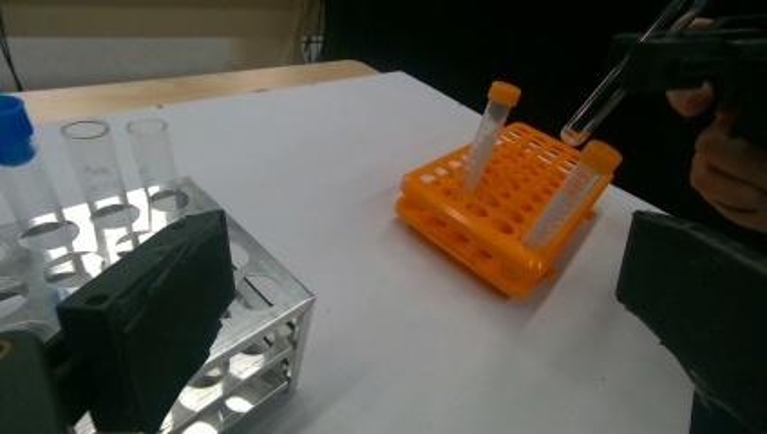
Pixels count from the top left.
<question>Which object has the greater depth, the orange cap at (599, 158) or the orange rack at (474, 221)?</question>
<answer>orange rack</answer>
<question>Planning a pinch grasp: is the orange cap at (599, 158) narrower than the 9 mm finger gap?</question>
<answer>no</answer>
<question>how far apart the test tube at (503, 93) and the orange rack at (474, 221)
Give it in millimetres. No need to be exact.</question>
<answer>92</answer>
